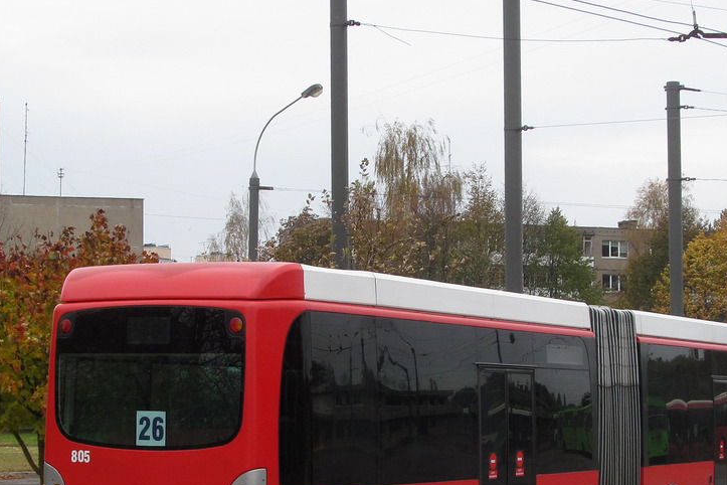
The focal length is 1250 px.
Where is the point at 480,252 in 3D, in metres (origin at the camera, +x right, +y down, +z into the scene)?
(6.14, 0.50, 65.59)

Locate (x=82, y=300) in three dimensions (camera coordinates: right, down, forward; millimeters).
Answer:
(-2249, 465, 10050)

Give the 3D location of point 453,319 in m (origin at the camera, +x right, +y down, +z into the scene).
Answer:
(0.83, 0.71, 11.42)

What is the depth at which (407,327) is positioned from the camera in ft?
35.1

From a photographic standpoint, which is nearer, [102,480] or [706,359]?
[102,480]

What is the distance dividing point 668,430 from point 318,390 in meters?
7.66

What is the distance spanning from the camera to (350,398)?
9.79 m

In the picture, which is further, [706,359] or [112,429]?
[706,359]

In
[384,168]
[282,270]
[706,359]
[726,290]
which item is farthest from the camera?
[726,290]

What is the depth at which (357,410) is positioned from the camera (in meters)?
9.86

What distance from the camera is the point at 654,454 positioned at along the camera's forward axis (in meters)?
15.3

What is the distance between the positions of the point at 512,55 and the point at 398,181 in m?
34.9

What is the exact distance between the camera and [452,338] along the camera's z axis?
1133 centimetres

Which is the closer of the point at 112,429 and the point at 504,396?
the point at 112,429

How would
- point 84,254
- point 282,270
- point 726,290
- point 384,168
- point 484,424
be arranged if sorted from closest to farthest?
1. point 282,270
2. point 484,424
3. point 84,254
4. point 384,168
5. point 726,290

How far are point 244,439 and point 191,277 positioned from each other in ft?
4.58

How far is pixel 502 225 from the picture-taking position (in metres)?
67.5

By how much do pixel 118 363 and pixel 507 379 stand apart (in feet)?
13.7

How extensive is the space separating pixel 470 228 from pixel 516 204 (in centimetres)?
4470

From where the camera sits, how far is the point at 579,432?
13570 millimetres

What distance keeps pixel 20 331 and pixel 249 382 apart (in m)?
10.8

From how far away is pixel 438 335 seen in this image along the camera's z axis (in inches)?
438

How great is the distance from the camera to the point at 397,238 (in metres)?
25.4
